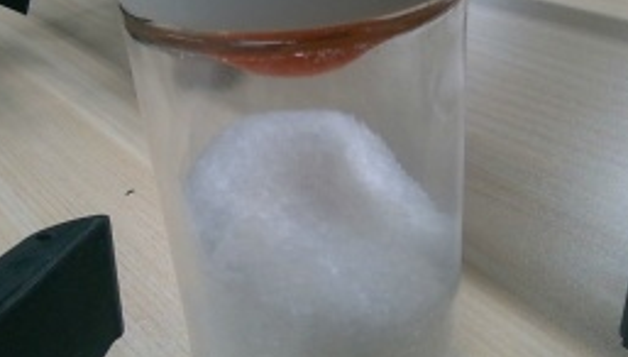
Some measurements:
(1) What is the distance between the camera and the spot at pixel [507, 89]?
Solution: 269 millimetres
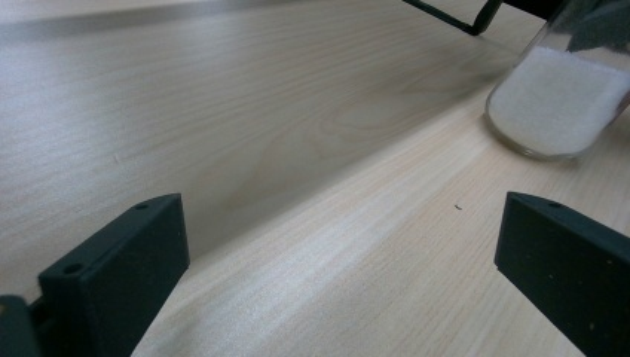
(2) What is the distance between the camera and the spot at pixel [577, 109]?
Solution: 190 millimetres
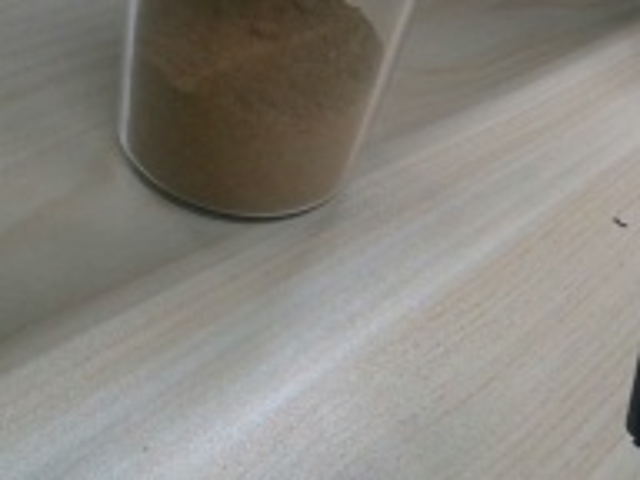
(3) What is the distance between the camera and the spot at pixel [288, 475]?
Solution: 135 millimetres
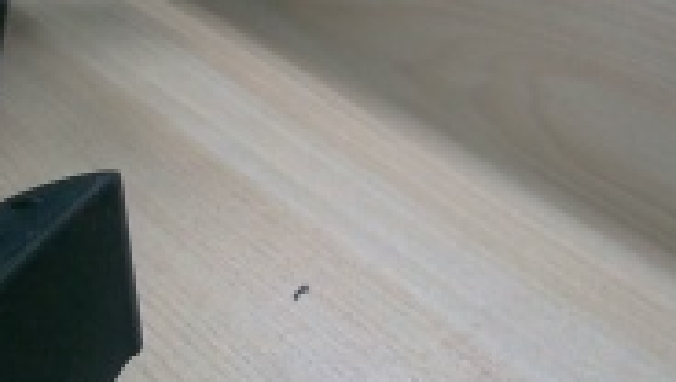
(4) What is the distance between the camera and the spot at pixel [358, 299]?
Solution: 173 millimetres
